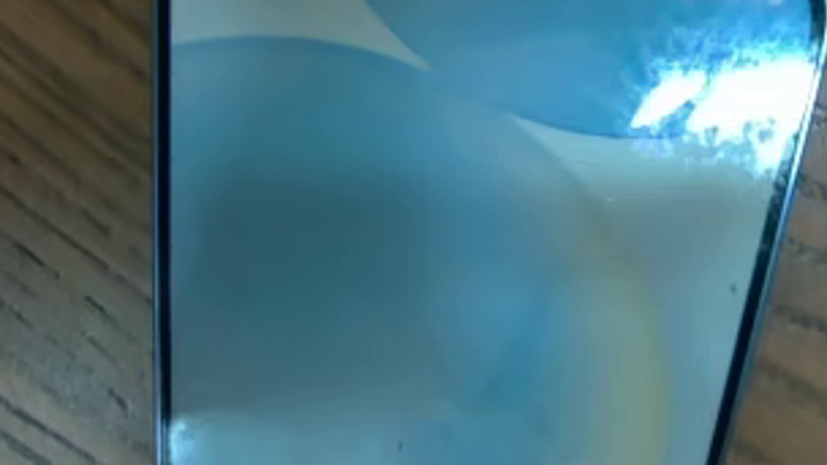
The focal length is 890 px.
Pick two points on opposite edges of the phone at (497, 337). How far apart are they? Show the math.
Real size ≈ 7.6 cm
Endpoints: (156, 337), (757, 337)
Apparent size = 757 − 156 = 601 px
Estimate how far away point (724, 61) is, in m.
0.10
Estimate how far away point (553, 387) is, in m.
0.11
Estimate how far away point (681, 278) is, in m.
0.11
